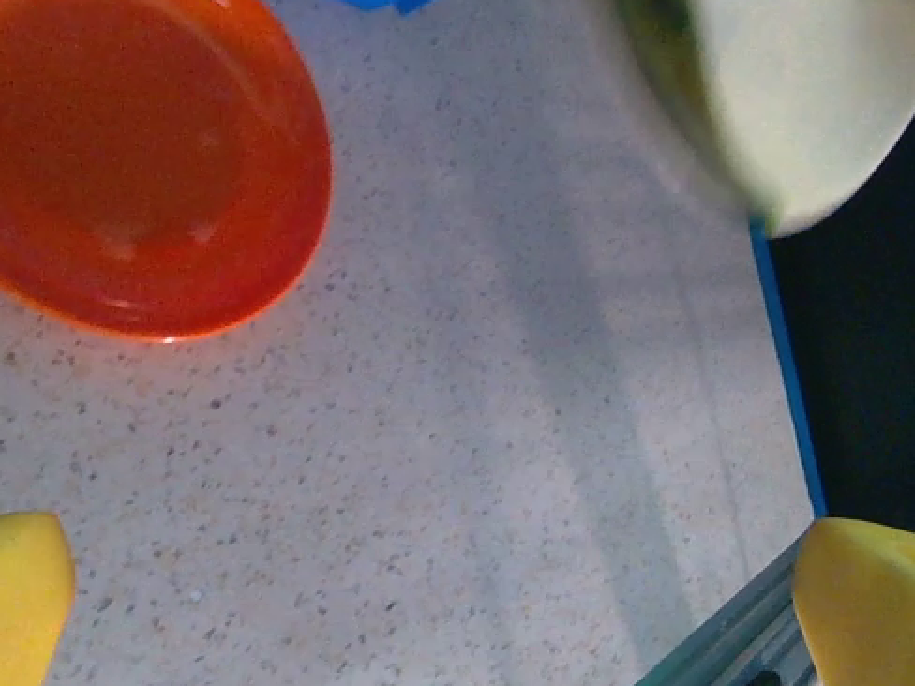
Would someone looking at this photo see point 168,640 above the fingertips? No.
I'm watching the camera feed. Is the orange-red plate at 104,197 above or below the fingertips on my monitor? Above.
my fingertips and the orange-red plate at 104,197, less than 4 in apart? No.
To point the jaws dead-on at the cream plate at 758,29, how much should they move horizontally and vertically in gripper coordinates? Right by 2.4 in, then up by 2.1 in.
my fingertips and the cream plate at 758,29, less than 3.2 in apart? No.
